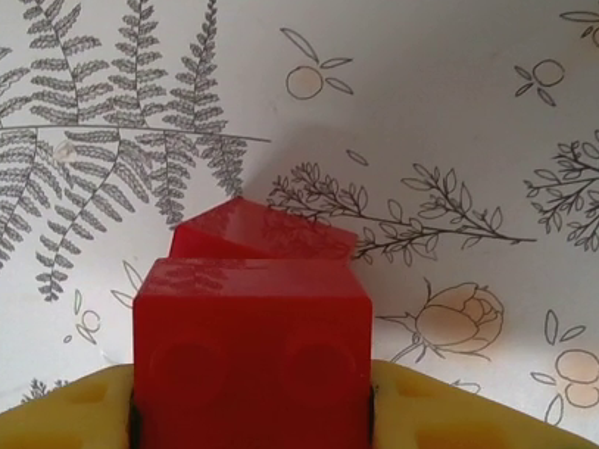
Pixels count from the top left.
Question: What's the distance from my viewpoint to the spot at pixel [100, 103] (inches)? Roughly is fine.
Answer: ~6 inches

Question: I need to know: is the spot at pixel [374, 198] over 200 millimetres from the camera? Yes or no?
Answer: No

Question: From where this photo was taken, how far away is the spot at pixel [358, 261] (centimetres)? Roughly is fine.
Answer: ~14 centimetres

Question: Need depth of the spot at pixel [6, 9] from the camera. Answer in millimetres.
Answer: ~145 millimetres

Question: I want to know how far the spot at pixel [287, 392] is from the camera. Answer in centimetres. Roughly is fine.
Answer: ~8 centimetres

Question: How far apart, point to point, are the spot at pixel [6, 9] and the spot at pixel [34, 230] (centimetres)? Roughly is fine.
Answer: ~6 centimetres

